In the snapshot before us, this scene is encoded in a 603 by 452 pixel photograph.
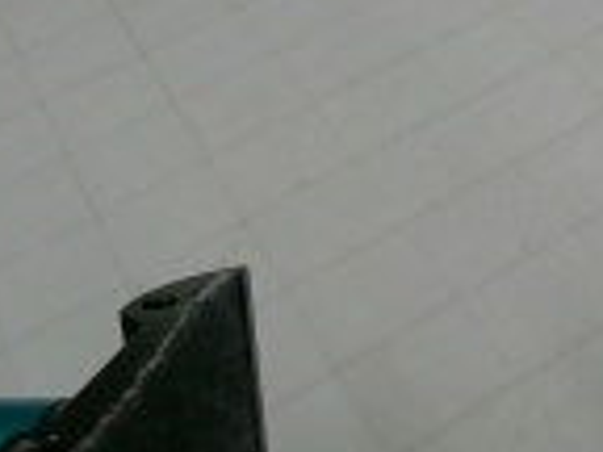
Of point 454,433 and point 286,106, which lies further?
point 286,106

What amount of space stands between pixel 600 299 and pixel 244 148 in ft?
0.26

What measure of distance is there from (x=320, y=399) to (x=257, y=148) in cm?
6.0

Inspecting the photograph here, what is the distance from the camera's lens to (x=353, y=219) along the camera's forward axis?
6.80 inches

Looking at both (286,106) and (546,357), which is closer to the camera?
(546,357)

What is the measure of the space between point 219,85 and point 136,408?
0.14 m

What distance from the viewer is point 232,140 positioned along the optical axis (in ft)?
0.64

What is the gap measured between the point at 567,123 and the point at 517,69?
0.75 inches

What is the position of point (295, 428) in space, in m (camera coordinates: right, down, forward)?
(-0.001, 0.033, 0.149)

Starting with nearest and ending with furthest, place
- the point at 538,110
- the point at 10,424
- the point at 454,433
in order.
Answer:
the point at 10,424, the point at 454,433, the point at 538,110

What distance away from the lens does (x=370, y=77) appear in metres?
0.20

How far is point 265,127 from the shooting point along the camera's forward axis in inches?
7.62

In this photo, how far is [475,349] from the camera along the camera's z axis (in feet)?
0.49

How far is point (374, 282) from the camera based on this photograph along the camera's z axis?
0.16 meters

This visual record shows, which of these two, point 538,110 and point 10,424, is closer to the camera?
point 10,424

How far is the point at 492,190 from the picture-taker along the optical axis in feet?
0.55

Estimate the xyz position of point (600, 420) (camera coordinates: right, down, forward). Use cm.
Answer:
(4.6, 3.0, 13.4)

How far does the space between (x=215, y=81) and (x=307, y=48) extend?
21 millimetres

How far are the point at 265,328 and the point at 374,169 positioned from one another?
3.9 cm

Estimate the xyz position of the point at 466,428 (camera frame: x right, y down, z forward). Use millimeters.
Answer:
(26, 32, 140)

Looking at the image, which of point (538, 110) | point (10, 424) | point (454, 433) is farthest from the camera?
point (538, 110)

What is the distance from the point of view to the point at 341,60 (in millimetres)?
201

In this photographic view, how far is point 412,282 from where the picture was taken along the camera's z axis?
0.16 metres
